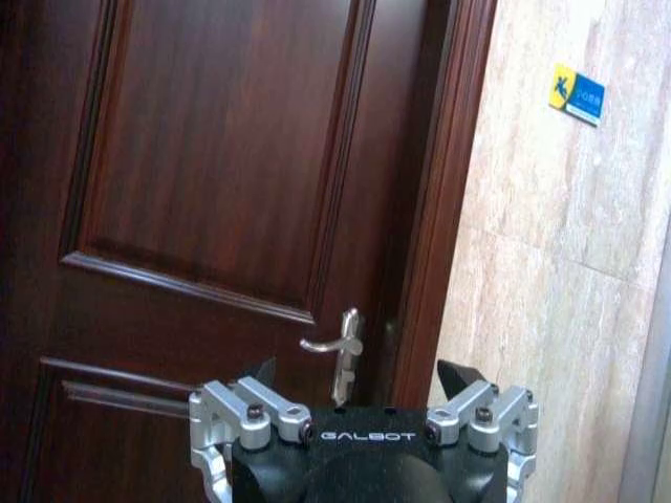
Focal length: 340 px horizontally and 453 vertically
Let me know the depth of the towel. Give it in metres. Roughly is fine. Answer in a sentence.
This photo doesn't show any towel.
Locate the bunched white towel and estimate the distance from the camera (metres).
I don't see a bunched white towel.
Find the door handle. Give the pixel, then the depth in metres.
(x=347, y=345), 0.61 metres
